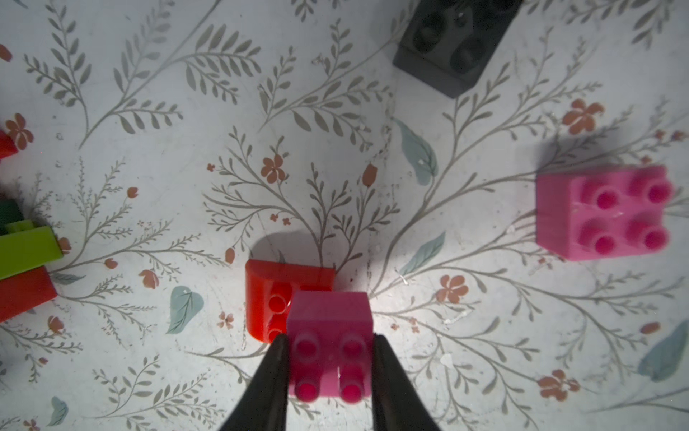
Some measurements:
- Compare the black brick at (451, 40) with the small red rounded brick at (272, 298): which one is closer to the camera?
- The black brick
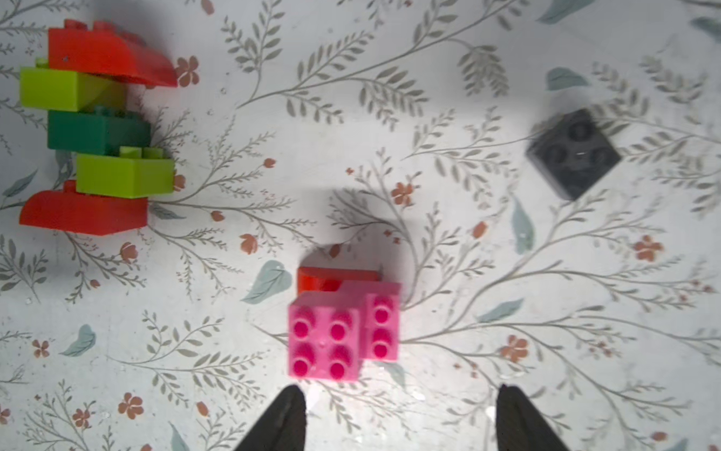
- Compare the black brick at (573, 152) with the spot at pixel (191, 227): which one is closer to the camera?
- The black brick at (573, 152)
